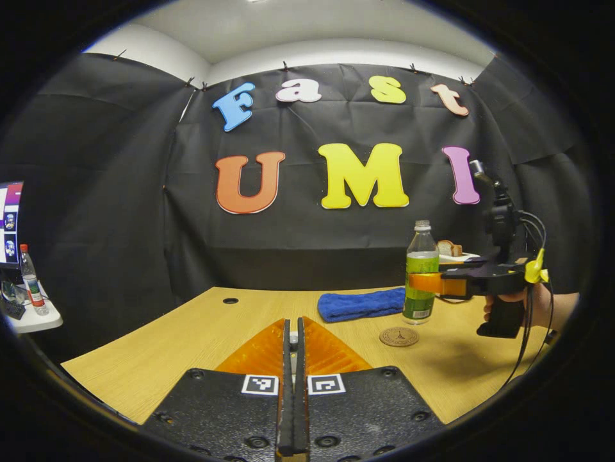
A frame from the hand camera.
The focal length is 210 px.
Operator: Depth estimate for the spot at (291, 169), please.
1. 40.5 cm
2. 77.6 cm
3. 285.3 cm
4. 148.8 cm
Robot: 2
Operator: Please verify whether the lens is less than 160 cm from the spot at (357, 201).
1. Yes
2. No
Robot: 1
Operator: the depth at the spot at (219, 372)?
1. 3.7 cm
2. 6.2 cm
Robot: 2
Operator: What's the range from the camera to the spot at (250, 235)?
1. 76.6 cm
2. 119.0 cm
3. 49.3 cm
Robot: 1
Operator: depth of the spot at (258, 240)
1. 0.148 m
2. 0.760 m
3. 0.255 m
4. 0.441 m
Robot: 2
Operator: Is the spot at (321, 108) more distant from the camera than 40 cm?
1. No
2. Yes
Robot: 2
